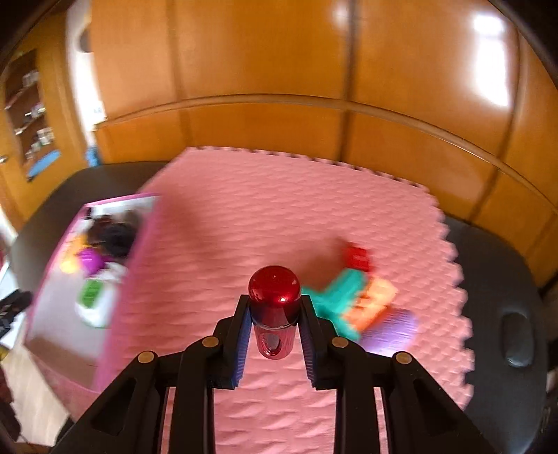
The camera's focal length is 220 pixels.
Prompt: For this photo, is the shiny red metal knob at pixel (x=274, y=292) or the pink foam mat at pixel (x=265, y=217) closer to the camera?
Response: The shiny red metal knob.

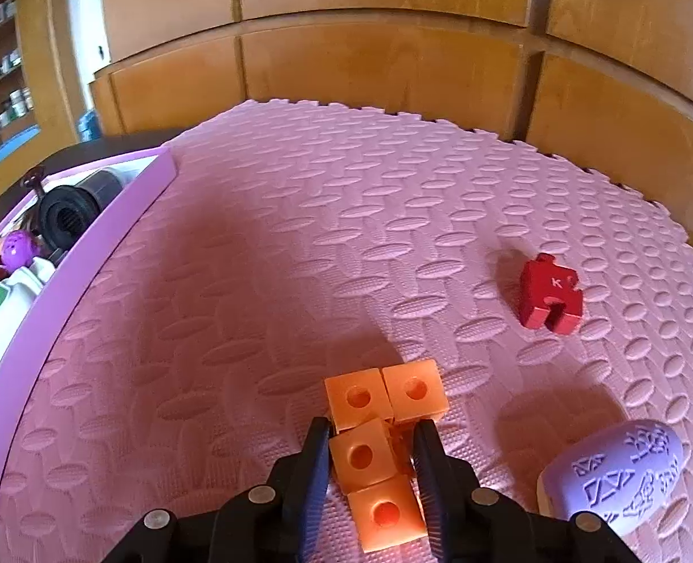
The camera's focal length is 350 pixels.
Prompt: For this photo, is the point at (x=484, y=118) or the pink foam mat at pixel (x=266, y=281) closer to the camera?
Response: The pink foam mat at pixel (x=266, y=281).

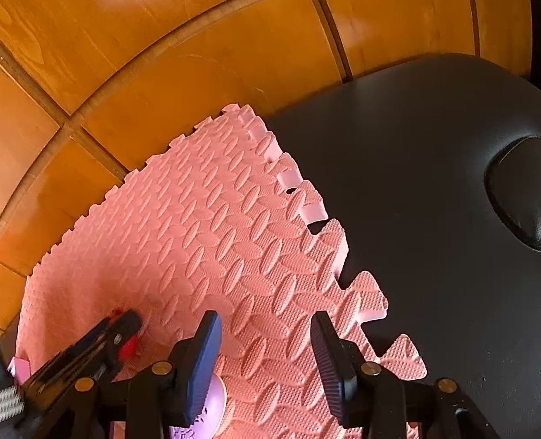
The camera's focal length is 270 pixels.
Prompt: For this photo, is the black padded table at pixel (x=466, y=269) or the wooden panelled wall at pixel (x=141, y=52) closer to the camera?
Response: The black padded table.

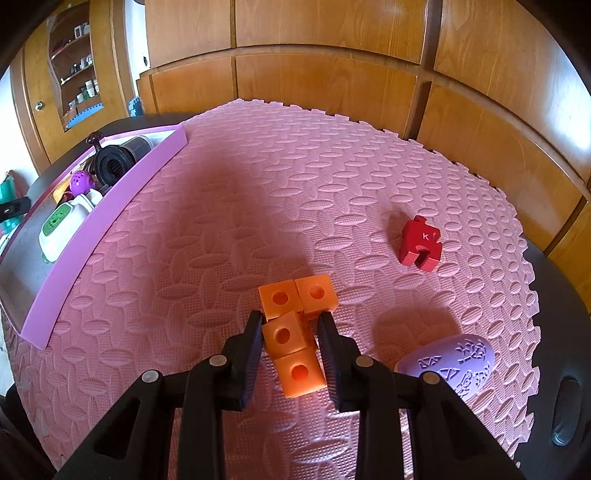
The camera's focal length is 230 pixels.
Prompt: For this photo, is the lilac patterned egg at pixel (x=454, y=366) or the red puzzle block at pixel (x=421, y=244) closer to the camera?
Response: The lilac patterned egg.

